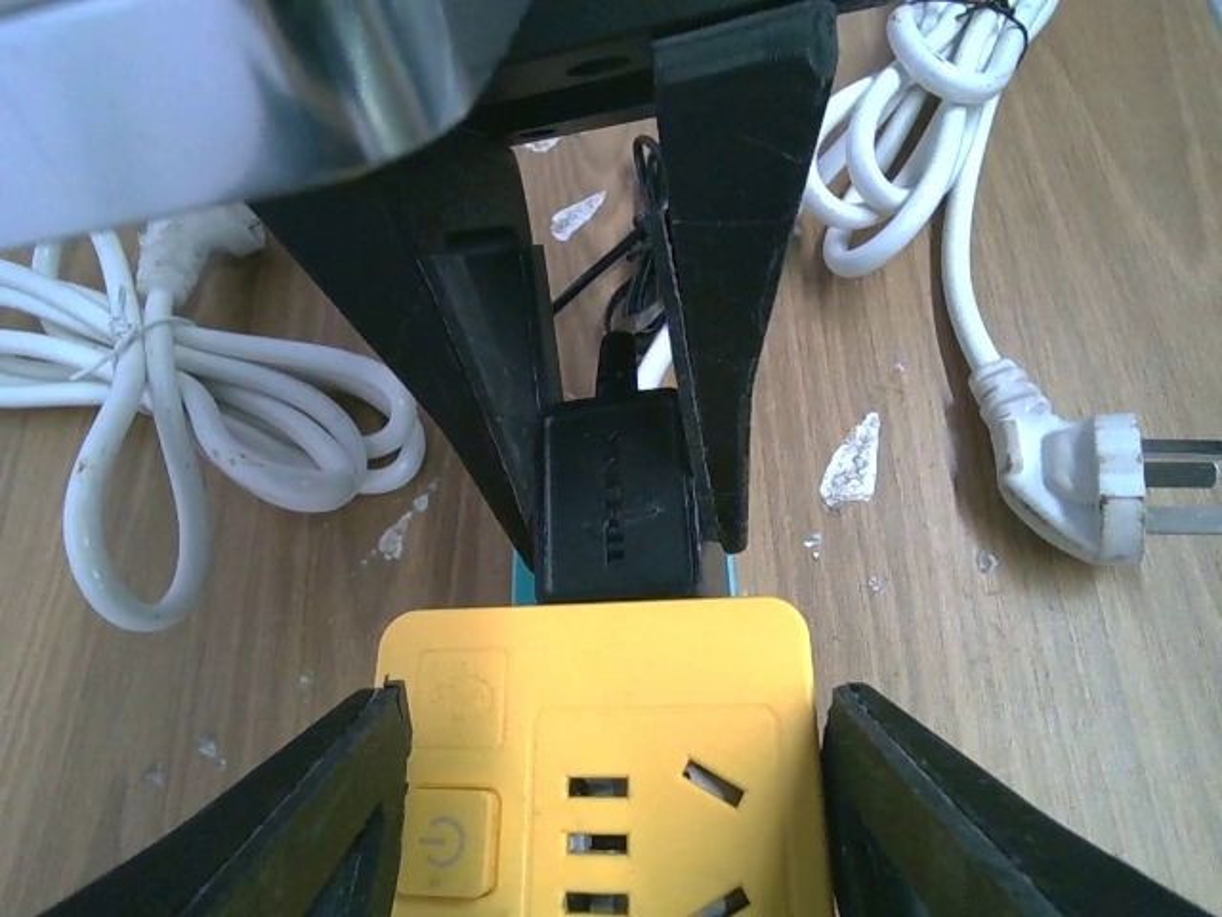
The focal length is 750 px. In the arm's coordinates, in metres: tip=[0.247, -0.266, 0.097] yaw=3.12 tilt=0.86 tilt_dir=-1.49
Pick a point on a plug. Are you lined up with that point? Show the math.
Plug: at (1075, 478)
Spot straight below the gripper: (614, 735)
Offset right in the picture ≈ 0.097 m
Offset up in the picture ≈ 0.056 m
Picture right, in the arm's axes = (cos(yaw), sin(yaw)) = (cos(3.12), sin(3.12)) = (-1.000, 0.022)
Picture up, in the arm's axes = (-sin(yaw), cos(yaw)) = (-0.022, -1.000)
Move = offset right × picture right + offset up × picture up = 0.097 × (-1.000, 0.022) + 0.056 × (-0.022, -1.000) = (-0.098, -0.054) m
Target = tip + move = (0.247, -0.266) + (-0.098, -0.054) = (0.149, -0.320) m
Length of the move = √((-0.098)² + (-0.054)²) = 0.112 m
Lined up (within 0.02 m)? 0.112 ≥ 0.02, so no
